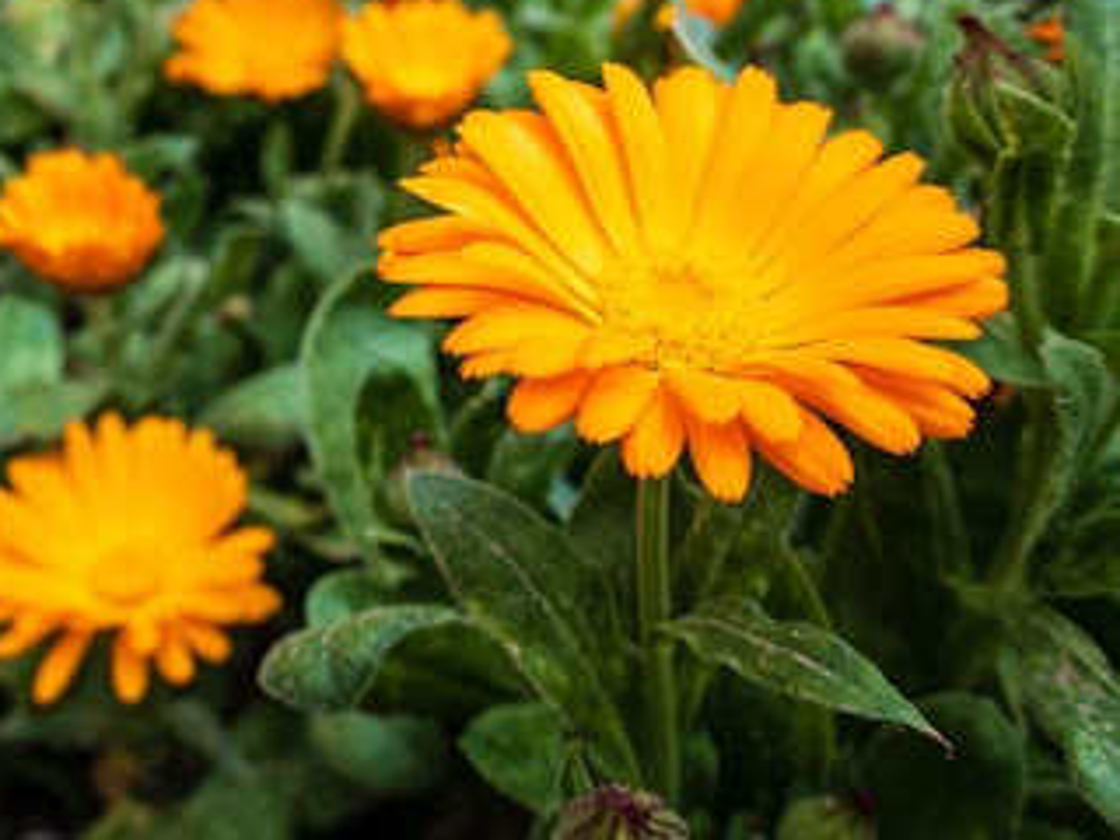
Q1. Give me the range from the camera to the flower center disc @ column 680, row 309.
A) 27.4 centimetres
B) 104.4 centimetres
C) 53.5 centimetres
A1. A)

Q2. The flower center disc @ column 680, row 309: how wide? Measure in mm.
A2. 16 millimetres

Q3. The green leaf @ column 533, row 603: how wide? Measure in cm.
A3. 1.3 centimetres

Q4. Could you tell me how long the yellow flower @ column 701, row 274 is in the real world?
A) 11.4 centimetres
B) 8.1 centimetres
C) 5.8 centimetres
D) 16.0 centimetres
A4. C)

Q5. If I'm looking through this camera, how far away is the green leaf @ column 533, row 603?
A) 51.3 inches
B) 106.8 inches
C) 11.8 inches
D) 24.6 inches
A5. C)

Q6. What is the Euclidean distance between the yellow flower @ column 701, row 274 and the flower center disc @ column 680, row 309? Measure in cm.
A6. 0.8 centimetres

